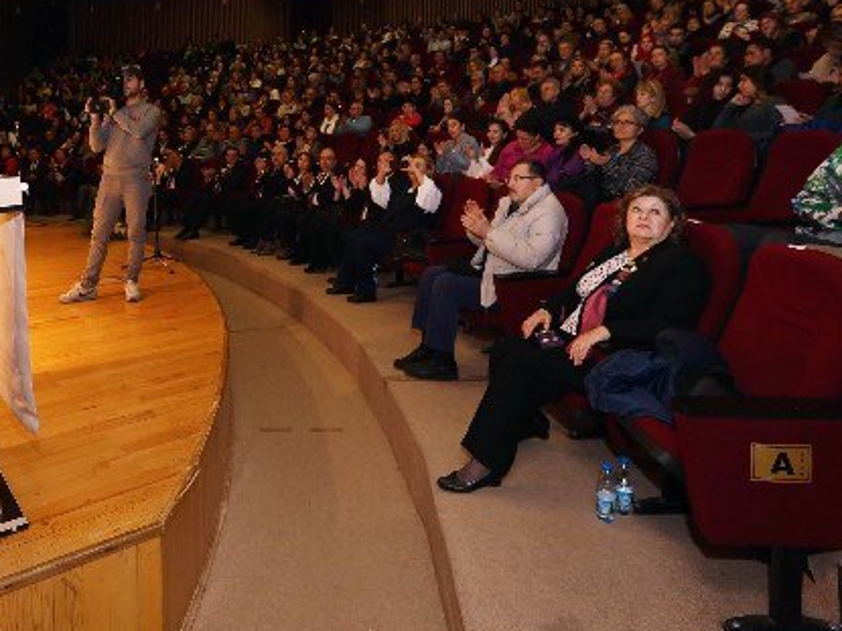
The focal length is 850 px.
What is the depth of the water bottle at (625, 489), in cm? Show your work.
Edge pixels: (624, 456), (626, 514)
True size ~ 13.3 cm
Size in the image = sqrt((626 - 624)**2 + (514 - 456)**2) = 58 px
Depth = focal length * true size / size in the image = 850 * 13.3 / 58 = 194.9 cm
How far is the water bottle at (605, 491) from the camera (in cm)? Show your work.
Edge pixels: (606, 460), (605, 521)
True size ~ 13.8 cm
Size in the image = sqrt((606 - 605)**2 + (521 - 460)**2) = 61 px
Depth = focal length * true size / size in the image = 850 * 13.8 / 61 = 192.3 cm
